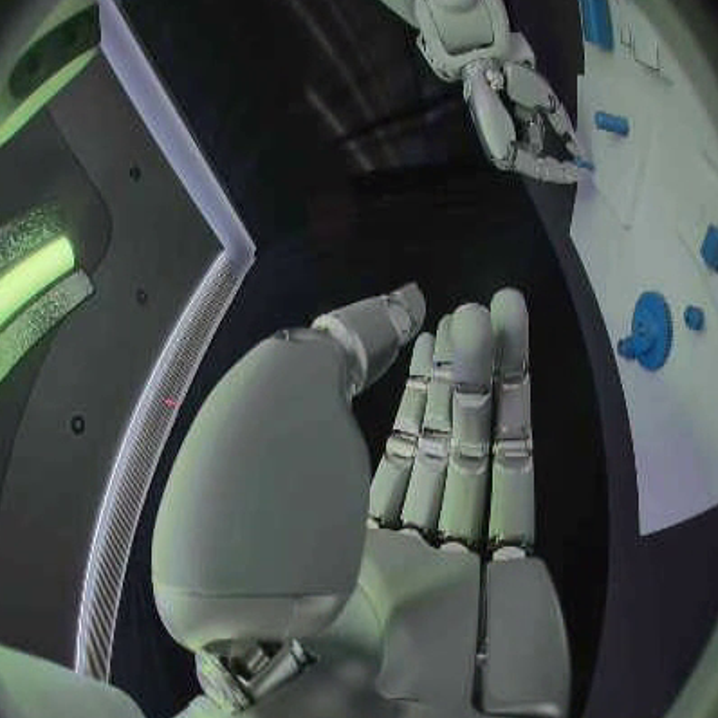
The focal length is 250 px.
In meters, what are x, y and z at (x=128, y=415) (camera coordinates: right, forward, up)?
(-1.466, 1.128, -0.258)

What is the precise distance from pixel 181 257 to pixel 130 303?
1.653 feet

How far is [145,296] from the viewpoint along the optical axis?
1283 mm

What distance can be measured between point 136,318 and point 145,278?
0.778ft

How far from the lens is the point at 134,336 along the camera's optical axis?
1206 mm

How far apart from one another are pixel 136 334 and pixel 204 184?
1.195 meters

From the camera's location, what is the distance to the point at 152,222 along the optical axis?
131.0cm

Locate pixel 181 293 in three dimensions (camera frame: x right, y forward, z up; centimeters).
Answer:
(-132.7, 154.2, 42.4)

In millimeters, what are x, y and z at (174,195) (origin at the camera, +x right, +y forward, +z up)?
(-1424, 1453, 1064)

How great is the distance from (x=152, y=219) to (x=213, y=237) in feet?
1.829

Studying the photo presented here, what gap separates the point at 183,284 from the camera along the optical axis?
1.554 meters

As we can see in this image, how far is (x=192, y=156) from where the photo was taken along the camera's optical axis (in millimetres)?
1558

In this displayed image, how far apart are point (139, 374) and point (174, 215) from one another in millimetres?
1003

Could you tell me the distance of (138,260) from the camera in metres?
1.231

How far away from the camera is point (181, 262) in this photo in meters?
1.541

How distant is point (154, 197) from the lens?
4.273ft

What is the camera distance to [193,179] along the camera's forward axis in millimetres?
1598
